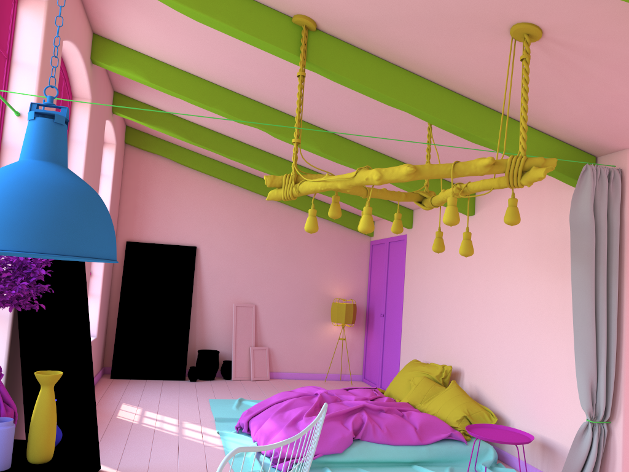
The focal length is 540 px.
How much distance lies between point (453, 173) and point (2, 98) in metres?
2.90

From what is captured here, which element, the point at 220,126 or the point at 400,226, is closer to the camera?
the point at 400,226

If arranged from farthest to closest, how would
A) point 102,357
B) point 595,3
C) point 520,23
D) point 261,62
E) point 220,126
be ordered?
point 102,357, point 220,126, point 261,62, point 520,23, point 595,3

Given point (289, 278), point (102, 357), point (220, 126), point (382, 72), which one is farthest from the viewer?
point (289, 278)

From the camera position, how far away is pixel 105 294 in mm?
8412

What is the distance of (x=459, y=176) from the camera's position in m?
3.33

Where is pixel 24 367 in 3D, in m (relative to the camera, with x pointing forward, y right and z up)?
(3.52, -1.88, -0.81)

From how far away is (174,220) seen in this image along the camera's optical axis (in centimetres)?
934

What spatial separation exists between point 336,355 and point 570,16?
7.62 metres

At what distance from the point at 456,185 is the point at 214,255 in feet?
20.7

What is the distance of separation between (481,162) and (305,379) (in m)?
7.17

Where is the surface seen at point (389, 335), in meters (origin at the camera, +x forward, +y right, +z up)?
(8.92, 1.23, -1.52)

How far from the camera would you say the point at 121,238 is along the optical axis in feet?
29.9

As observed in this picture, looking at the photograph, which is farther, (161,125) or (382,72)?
(161,125)

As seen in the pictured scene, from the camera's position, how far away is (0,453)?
2251mm

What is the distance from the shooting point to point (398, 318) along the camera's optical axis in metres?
8.63

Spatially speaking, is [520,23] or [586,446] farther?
[586,446]

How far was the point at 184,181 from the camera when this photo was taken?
942 centimetres

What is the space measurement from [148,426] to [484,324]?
3.92 m

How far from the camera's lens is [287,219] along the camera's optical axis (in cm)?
982

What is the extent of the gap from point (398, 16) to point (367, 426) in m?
3.70

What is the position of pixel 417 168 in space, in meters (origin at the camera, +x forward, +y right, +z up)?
(3.34, 0.63, 0.45)

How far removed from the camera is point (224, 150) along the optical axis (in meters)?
7.75
